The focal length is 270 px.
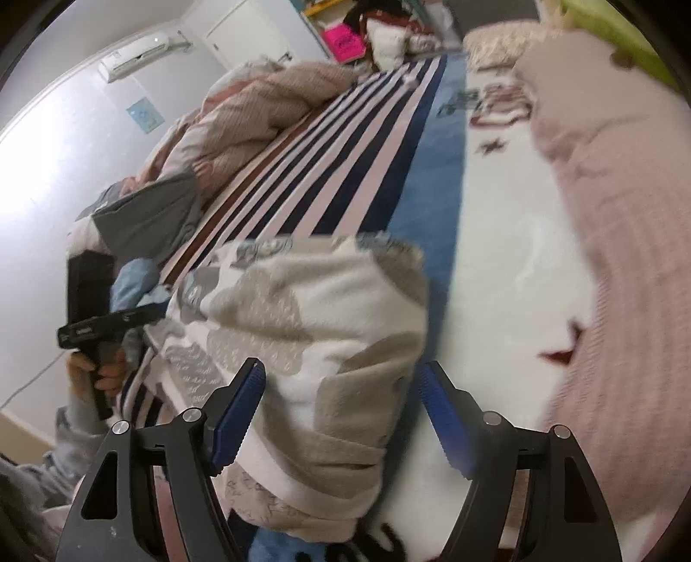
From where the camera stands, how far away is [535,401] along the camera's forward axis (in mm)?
100

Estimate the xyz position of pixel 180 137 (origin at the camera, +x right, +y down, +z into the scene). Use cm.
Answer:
(-54.4, -53.5, 67.4)

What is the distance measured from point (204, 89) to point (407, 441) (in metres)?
3.641

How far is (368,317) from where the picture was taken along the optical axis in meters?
0.118

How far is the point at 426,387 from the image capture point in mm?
103

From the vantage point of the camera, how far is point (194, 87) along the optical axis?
205.1cm

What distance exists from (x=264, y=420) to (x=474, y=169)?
277 mm

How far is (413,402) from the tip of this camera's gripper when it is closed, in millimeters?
48

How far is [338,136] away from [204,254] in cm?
35.9

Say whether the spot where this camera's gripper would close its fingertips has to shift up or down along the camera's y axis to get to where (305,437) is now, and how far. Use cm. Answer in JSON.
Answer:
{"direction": "down", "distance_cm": 2.5}

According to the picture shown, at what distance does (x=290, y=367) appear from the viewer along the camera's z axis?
0.405 feet

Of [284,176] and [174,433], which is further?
[284,176]

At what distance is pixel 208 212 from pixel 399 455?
0.677m

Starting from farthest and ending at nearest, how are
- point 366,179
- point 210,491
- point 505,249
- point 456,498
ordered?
point 366,179, point 505,249, point 456,498, point 210,491

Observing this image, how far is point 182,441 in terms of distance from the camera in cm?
5.8

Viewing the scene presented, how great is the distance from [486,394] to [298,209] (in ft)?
1.039

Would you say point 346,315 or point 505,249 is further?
point 505,249

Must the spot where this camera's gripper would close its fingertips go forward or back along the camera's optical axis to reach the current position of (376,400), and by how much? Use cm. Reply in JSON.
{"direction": "back", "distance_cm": 2.0}

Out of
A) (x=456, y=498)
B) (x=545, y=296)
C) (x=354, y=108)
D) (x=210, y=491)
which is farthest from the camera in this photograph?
(x=354, y=108)

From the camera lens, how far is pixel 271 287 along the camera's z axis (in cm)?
15.2

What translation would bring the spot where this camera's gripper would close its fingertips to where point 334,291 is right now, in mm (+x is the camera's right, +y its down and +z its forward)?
(-3, -38, 1)

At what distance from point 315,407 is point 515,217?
19.3 cm

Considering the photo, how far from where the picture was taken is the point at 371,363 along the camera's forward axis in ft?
0.373

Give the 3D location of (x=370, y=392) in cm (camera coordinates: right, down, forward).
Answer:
(1.3, 4.2, 10.7)

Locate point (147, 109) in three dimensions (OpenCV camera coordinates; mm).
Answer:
(-1984, -1901, 1685)

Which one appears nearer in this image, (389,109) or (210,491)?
(210,491)

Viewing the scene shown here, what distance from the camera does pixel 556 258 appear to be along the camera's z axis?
0.430 feet
